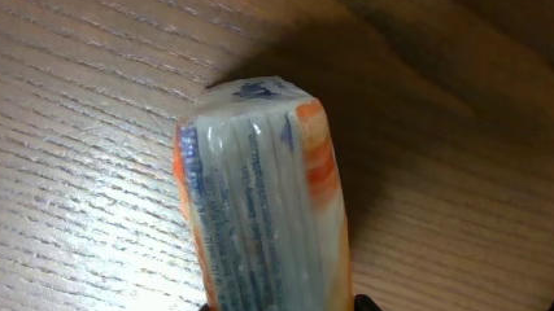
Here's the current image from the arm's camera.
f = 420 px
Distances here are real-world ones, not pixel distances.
[INFO] straight-line distance the spot at [75, 293] to the spot at [158, 166]: 5 centimetres
[INFO] depth reading for the spot at [293, 165]: 8 centimetres
[INFO] the spot at [145, 222] z distance from camera: 13 centimetres
[INFO] lens-to-spot at [75, 293] distance: 13 centimetres
[INFO] less depth (the spot at [158, 166] vs the spot at [322, 275]): The spot at [322, 275]
[INFO] est. distance the spot at [97, 23] to the spot at [160, 188]: 5 centimetres
[INFO] measured depth of the spot at [97, 23]: 11 centimetres
